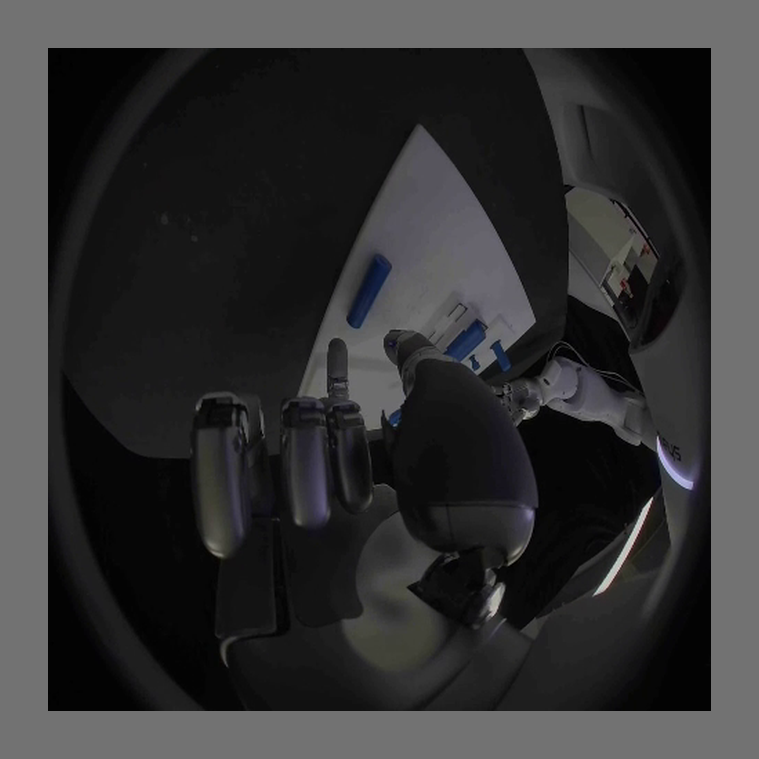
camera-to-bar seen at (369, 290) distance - 5.0 inches.
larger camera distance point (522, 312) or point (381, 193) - Point (522, 312).
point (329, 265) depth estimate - 4.8 inches.
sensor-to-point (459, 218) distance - 4.4 inches.
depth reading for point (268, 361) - 6.7 inches.
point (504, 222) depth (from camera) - 4.6 inches.
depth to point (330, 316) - 6.0 inches.
